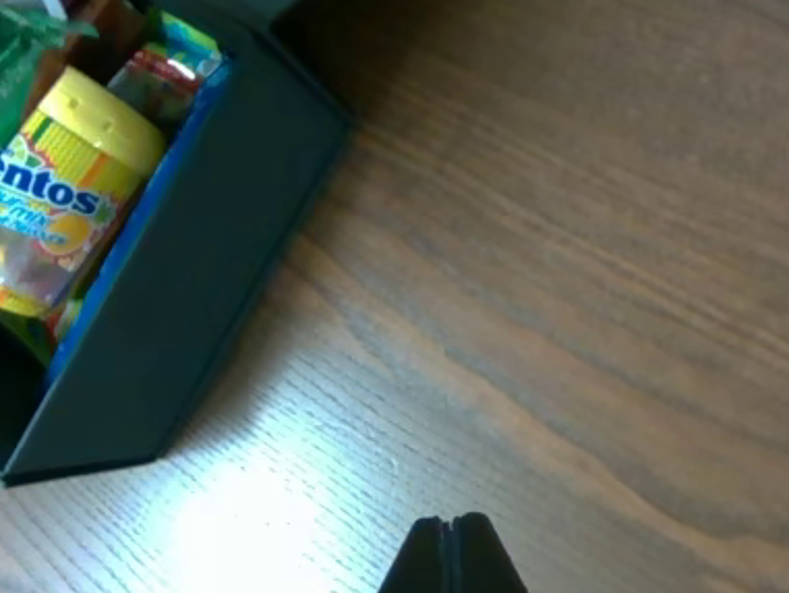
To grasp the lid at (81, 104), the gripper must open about 1.9 centimetres.
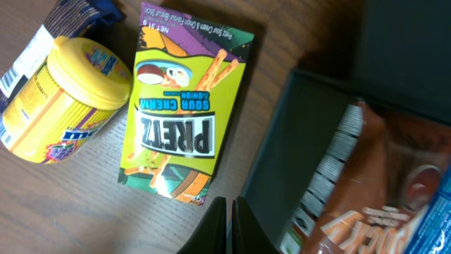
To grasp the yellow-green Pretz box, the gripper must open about 7.4 centimetres.
